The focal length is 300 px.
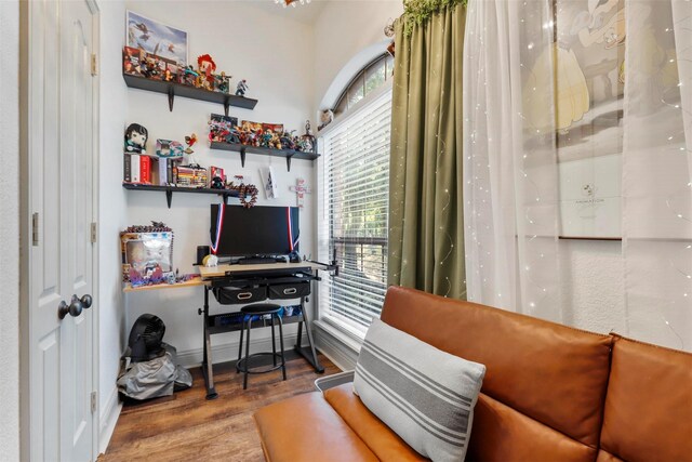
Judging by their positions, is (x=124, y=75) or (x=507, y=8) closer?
(x=507, y=8)

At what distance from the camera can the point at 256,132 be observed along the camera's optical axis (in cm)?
300

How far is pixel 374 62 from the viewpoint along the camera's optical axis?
8.75 feet

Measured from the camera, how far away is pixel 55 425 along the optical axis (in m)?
1.14

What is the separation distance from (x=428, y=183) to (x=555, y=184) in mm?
600

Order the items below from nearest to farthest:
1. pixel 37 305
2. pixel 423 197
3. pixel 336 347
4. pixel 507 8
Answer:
1. pixel 37 305
2. pixel 507 8
3. pixel 423 197
4. pixel 336 347

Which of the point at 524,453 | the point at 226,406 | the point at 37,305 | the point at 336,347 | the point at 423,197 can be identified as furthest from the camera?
the point at 336,347

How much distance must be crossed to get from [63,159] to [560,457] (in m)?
1.98

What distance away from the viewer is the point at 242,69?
3.06 metres

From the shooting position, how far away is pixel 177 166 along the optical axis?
267 centimetres

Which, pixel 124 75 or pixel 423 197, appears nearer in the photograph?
pixel 423 197

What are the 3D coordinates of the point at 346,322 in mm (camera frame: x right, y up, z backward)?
(5, -863, -2854)

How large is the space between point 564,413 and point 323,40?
3.49 metres

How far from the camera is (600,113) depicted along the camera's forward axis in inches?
40.4

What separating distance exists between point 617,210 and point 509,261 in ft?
1.25

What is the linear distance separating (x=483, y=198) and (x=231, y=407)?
85.6 inches

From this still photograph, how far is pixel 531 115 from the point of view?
1.18 metres

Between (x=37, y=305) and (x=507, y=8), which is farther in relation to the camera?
(x=507, y=8)

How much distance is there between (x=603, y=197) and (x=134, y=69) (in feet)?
10.3

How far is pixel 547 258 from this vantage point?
3.75 feet

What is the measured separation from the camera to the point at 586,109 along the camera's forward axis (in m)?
1.06

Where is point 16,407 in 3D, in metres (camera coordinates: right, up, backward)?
(-0.98, -0.52, -0.91)

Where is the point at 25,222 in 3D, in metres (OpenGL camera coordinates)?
(-1.01, 0.03, -0.96)
